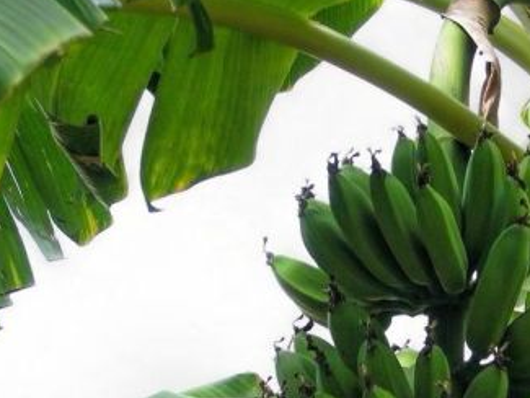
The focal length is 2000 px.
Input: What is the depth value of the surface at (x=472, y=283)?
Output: ~222.6 cm.
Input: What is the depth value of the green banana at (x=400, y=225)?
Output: ~217.7 cm.
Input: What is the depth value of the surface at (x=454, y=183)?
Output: ~226.5 cm.
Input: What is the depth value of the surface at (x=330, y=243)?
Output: ~225.2 cm.
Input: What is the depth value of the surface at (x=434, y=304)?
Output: ~224.6 cm.
